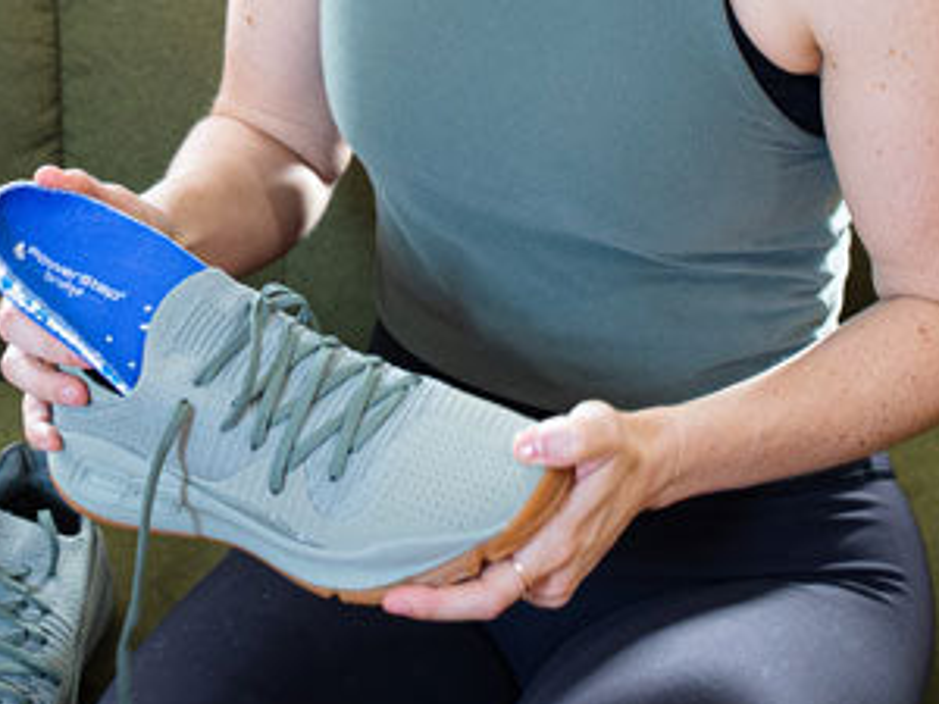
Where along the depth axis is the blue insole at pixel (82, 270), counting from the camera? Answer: 132.0 cm.
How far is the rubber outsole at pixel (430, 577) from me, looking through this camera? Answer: 128.0 cm.
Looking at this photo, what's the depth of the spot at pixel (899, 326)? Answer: 130.0 cm.
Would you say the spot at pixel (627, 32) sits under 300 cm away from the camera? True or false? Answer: True.
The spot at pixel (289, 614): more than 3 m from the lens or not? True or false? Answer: False.
